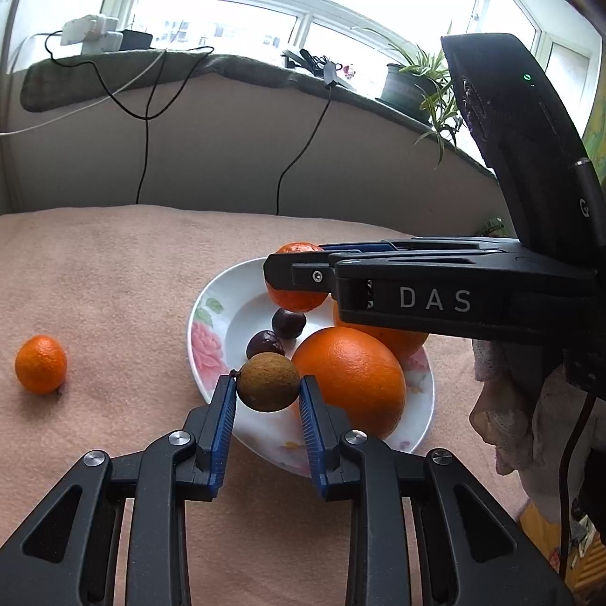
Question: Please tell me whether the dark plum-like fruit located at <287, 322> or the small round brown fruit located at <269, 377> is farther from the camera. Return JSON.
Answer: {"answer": "dark plum-like fruit"}

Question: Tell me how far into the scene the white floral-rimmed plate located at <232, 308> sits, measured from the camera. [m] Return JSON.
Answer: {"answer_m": 0.200}

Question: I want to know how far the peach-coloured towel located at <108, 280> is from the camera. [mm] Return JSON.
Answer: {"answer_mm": 212}

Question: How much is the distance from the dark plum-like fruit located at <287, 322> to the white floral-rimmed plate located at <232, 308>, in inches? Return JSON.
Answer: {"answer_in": 1.6}

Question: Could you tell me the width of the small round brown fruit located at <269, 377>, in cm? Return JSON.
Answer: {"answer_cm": 2.6}

